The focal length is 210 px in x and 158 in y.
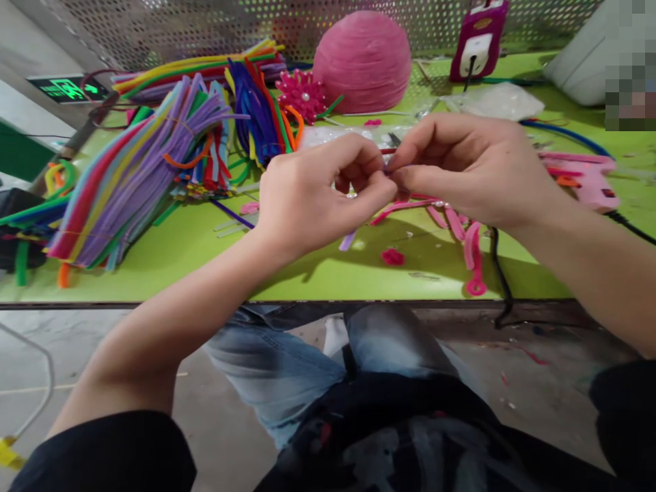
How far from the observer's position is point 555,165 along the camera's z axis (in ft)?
0.861

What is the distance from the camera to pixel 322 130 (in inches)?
12.67

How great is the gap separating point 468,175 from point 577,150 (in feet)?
1.142

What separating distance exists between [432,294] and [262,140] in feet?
1.049

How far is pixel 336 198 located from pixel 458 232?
0.173 metres

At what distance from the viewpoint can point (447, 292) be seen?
0.696 feet

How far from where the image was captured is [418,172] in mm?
128

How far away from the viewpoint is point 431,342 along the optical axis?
0.438m

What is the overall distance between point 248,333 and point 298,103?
0.523 metres

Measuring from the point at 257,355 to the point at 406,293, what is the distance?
33.9 centimetres

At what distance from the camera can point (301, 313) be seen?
41.9 cm

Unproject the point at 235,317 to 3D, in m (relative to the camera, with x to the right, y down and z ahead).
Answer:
(-0.177, 0.179, 0.406)

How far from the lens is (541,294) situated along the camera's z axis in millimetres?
205

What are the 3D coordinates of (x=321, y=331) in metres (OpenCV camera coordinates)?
(-0.030, 0.499, 0.934)

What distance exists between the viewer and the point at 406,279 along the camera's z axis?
21.9 centimetres

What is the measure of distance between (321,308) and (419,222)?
29.6cm

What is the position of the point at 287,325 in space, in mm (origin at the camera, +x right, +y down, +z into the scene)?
(-81, 209, 423)

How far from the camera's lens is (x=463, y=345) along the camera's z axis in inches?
34.39
